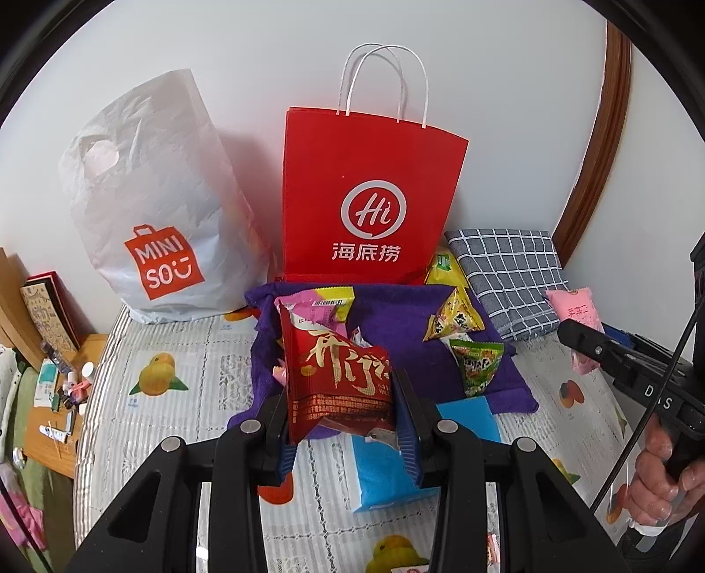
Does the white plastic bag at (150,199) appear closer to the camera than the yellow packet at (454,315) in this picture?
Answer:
yes
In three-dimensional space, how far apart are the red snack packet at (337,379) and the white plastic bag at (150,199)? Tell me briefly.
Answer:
Looks like 10.2 inches.
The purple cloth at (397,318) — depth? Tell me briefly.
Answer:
Roughly 15.9 inches from the viewpoint.
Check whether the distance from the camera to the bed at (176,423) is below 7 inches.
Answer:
no
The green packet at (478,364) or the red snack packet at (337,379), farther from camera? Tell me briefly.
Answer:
The green packet.
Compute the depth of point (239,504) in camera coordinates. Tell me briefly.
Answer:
Maybe 1.8 inches.
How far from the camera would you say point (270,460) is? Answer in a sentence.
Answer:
The camera is 2.6 inches from point (270,460).
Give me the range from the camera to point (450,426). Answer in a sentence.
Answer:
The depth is 3.0 inches.
